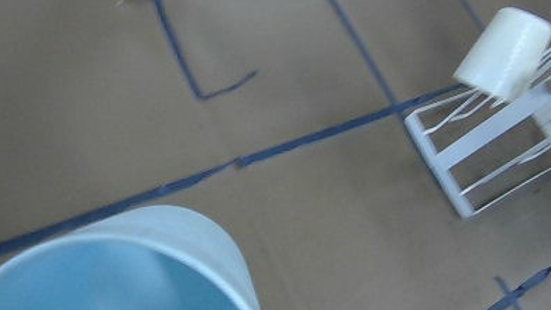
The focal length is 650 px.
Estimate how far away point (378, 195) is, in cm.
63.8
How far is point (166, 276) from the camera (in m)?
0.218
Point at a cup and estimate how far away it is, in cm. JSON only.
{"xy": [499, 65], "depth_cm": 60.8}
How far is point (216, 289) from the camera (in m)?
0.217
